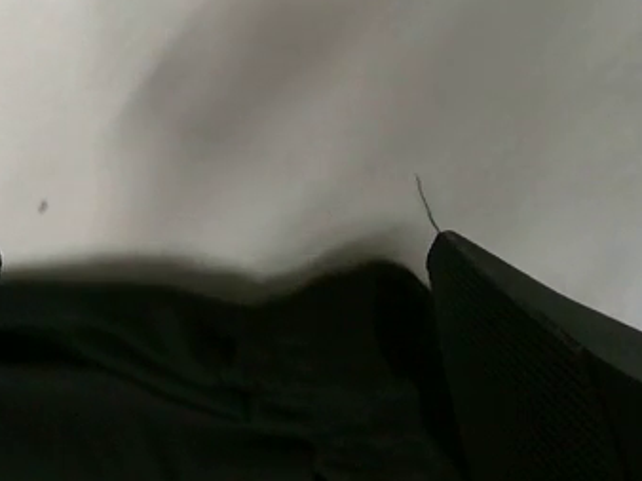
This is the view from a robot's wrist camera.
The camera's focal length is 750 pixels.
### Quick one: is the cloth located at (261, 453) leftward of the tool tip?
no

